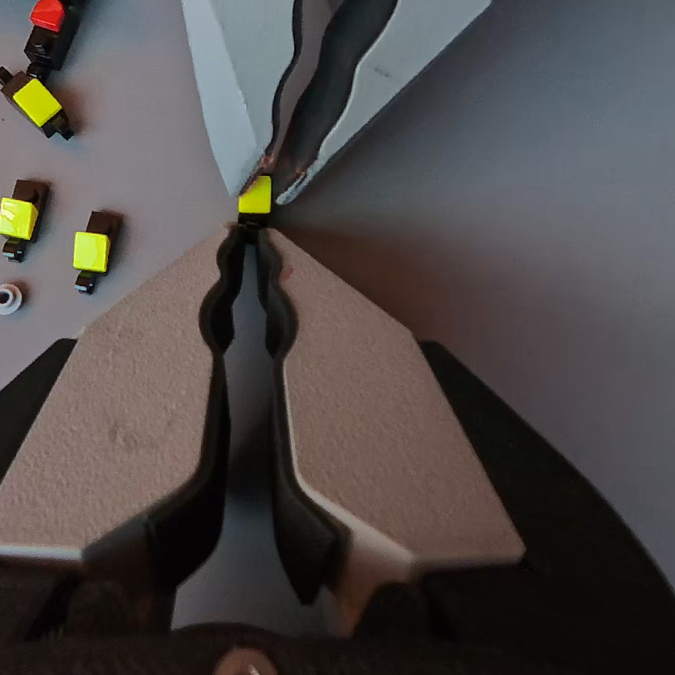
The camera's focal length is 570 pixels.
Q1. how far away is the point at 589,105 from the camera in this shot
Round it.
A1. Maybe 18 cm.

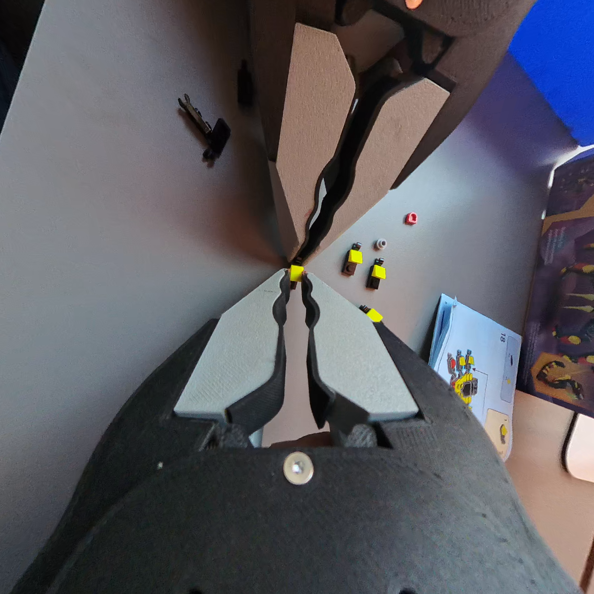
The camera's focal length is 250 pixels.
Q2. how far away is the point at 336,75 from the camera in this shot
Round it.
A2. Maybe 9 cm.

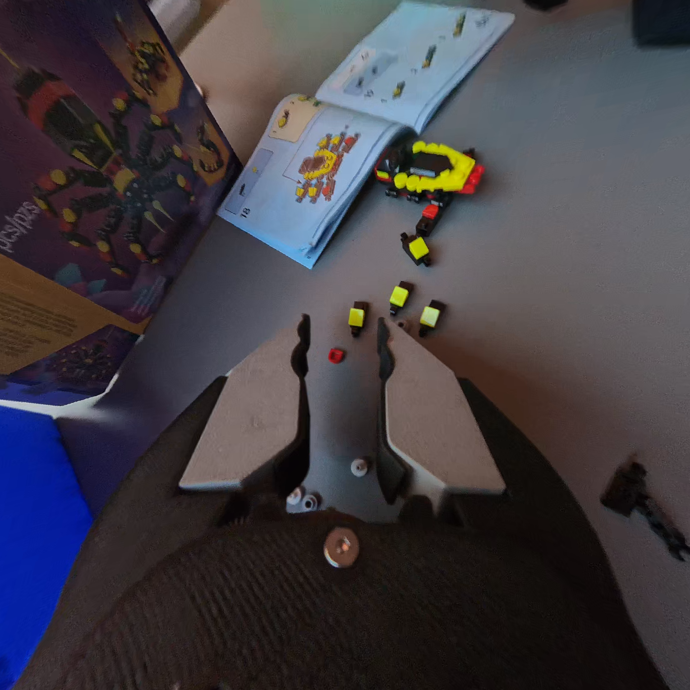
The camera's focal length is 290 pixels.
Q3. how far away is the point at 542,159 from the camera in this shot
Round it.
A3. Maybe 18 cm.

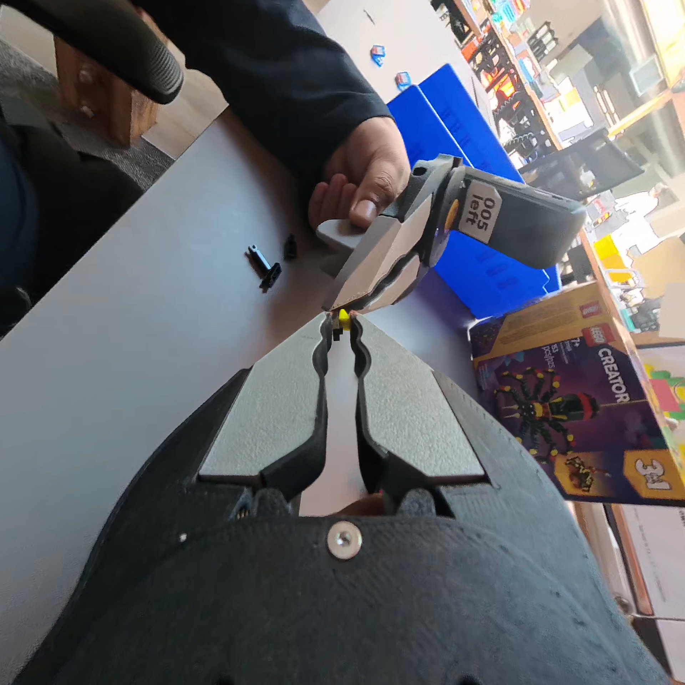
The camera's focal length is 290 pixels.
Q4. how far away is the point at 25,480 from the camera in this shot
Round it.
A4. Maybe 11 cm.

